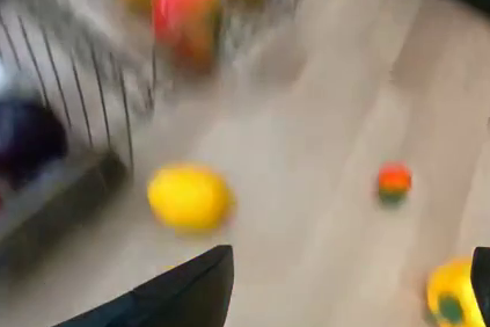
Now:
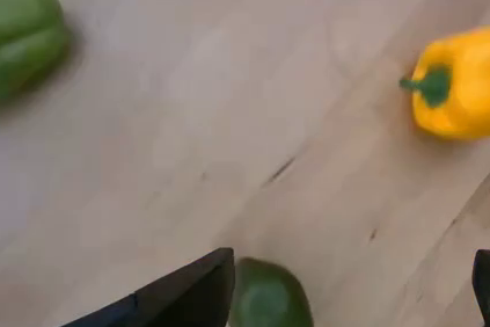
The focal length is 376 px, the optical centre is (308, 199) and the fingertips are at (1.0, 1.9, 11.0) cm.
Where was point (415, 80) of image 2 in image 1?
[433, 311]
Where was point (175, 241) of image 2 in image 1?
out of view
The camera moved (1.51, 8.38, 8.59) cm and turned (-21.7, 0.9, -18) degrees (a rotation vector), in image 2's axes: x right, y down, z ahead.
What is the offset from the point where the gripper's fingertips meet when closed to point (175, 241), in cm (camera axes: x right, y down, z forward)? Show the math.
Same point in image 1: out of view, so can't triangulate
Estimated depth ≈ 25.2 cm
Right of the camera = (x - centre x) · depth / focal length = (175 - 308) · 25.2 / 376 = -8.9 cm
Down from the camera = (y - centre y) · depth / focal length = (241 - 199) · 25.2 / 376 = 2.8 cm
From the fingertips = (right, down, depth) - fingertips = (-8.9, 2.8, 25.2) - (1.0, 1.9, 11.0) = (-9.9, 0.9, 14.2) cm
Between the fingers? no
